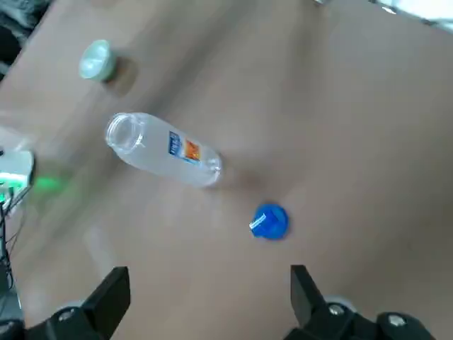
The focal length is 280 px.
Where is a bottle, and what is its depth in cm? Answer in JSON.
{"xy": [151, 145], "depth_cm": 42.3}
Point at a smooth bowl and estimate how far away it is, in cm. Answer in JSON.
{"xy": [96, 66], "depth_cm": 86.0}
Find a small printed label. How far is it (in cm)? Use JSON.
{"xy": [181, 148], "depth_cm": 47.4}
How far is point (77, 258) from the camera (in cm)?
74.8
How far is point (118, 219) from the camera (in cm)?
70.8
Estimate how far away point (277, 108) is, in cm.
56.3
